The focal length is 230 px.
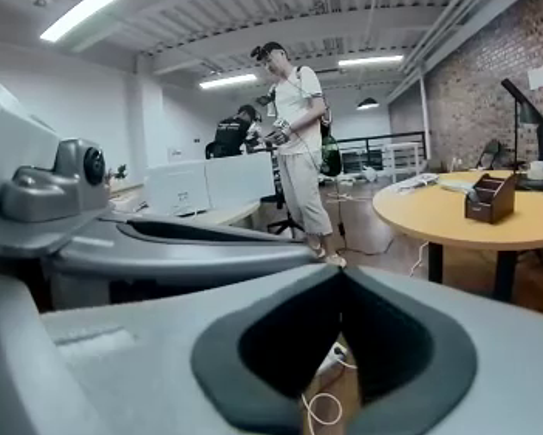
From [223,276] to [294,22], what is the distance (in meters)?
3.962

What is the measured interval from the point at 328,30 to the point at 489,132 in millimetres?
2855

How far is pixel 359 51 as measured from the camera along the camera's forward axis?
382.9 cm

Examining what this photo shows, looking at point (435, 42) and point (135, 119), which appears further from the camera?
point (135, 119)

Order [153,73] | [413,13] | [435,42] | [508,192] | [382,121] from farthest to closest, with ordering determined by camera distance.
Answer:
[382,121] > [153,73] > [435,42] > [413,13] > [508,192]

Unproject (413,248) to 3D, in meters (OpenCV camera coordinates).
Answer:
(1.267, 0.347, 1.922)

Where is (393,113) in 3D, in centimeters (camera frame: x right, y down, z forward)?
(283.4, -239.3, 459.5)

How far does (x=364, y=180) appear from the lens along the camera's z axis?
15.830ft

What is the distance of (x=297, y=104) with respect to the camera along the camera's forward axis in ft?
5.231

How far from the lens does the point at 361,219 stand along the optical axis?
114.41 inches

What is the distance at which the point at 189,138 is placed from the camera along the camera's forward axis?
5193mm

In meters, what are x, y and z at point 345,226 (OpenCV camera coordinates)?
(0.887, 0.137, 2.796)

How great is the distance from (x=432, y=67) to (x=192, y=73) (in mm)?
5401

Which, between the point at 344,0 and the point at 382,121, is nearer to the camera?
the point at 344,0

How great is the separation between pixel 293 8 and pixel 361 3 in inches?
40.23

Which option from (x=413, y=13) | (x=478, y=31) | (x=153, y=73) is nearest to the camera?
(x=478, y=31)

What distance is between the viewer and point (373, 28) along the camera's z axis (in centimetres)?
243.2

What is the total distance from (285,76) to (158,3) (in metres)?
1.819

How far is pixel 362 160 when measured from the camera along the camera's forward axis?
5.003m

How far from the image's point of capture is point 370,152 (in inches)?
188.41

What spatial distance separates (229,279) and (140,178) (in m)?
4.967

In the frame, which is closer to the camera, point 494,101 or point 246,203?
point 246,203

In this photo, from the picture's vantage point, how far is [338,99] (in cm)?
480.7
